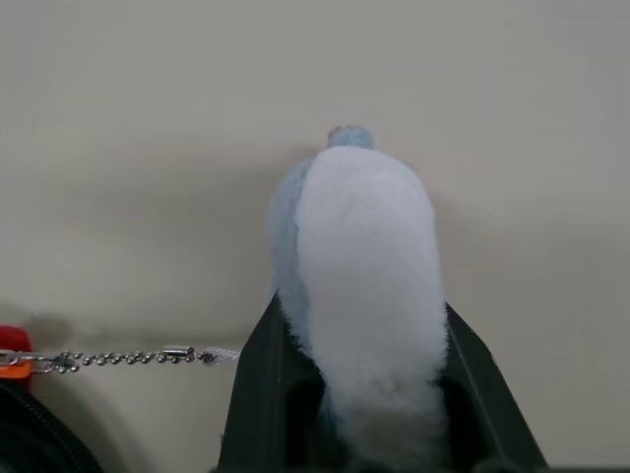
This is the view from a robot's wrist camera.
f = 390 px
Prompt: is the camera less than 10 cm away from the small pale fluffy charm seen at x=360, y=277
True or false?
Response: true

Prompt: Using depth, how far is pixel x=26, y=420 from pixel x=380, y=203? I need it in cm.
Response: 11.5 cm

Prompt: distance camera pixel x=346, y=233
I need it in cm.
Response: 6.3 cm

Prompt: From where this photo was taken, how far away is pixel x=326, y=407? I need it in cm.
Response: 6.1 cm

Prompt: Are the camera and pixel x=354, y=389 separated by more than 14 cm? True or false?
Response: false

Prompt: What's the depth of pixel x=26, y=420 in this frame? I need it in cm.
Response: 10.7 cm

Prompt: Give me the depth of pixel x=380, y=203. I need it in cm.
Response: 6.4 cm

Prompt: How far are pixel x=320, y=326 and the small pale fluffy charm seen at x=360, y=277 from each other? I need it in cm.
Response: 1.0 cm

